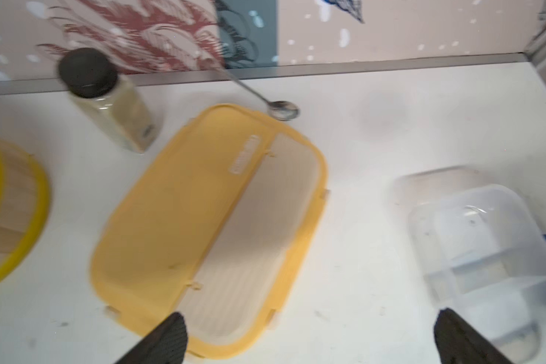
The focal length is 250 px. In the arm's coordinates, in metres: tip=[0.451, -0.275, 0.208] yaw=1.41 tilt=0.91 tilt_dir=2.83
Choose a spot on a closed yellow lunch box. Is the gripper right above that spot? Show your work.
Closed yellow lunch box: at (208, 227)
Where the gripper would land: (280, 310)
Gap right in the picture ~ -0.062 m
Gap up in the picture ~ 0.059 m
Picture right, in the arm's axes = (cos(yaw), sin(yaw)) = (cos(1.41), sin(1.41)) = (0.160, 0.987)
Picture up, in the arm's axes = (-sin(yaw), cos(yaw)) = (-0.987, 0.160)
Move = gap right * picture right + gap up * picture up = -0.062 * (0.160, 0.987) + 0.059 * (-0.987, 0.160) = (-0.068, -0.052) m
Goal = tip + move = (0.451, -0.275) + (-0.068, -0.052) = (0.383, -0.327) m
Distance to move = sqrt((-0.068)**2 + (-0.052)**2) = 0.086 m
Lined up (within 0.02 m)? 0.086 >= 0.02, so no
